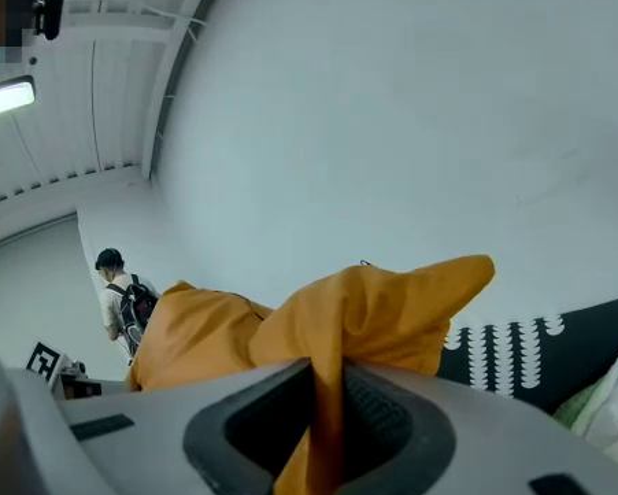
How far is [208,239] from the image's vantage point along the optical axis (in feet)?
4.327

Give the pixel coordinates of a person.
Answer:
(117, 298)

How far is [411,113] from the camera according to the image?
16.83 inches

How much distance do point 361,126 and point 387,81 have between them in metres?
0.143

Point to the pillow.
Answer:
[355, 307]

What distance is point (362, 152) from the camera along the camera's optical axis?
54.7 centimetres

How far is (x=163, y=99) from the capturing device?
4.384 feet

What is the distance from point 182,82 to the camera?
1.198 m

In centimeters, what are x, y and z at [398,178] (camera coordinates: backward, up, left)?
(-50.1, 18.3, -23.3)

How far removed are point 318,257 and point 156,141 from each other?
83.09 inches

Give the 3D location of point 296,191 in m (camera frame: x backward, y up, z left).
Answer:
(-0.740, 0.205, 0.046)

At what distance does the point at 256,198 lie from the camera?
0.898 meters

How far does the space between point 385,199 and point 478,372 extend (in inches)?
20.69

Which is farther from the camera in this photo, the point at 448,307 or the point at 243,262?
the point at 243,262

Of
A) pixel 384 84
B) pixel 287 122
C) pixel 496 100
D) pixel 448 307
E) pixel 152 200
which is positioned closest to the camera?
pixel 448 307

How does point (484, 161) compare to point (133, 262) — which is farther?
point (133, 262)

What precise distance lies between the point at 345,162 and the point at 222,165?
741mm

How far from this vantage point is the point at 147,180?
1952 millimetres

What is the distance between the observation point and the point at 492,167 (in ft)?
1.125
